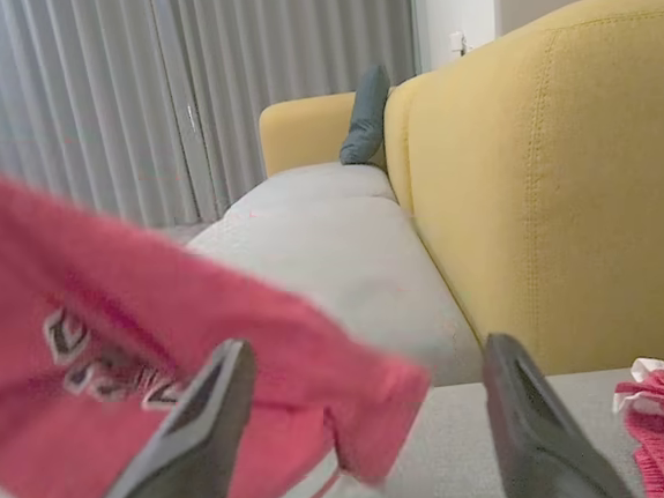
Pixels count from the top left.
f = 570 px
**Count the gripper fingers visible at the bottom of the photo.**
There are two gripper fingers visible.

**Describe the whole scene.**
A gripper's dark fingers reach over a sofa with a yellow back and light grey seats. A blurry pinkish-red cloth with pale markings fills the lower left, and more red and white fabric sits at the right edge. A dark cushion rests at the far end of the sofa, with grey curtains behind.

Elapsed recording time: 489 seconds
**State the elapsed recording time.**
The elapsed recording time is 489 seconds.

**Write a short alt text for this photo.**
Gripper over a sofa with clothing

**So which is further, the point at 101,135 or the yellow backrest seen at 626,172? Reply in plain English.**
That would be the point at 101,135.

**Camera-to-garment seen at 2,357 range? Reply in plain English.**
It's 0.27m away.

